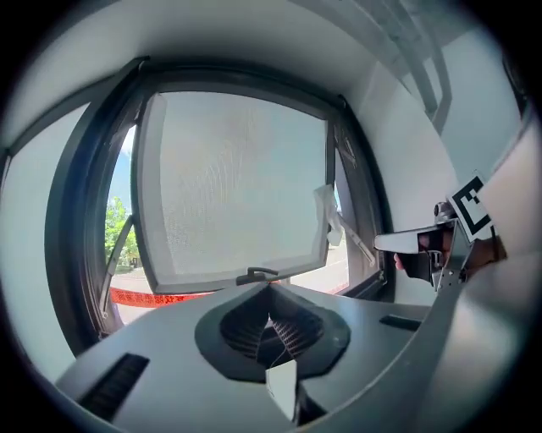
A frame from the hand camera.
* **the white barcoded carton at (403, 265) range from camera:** Not found
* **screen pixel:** (232, 186)
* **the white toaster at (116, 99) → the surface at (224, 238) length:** Not in frame
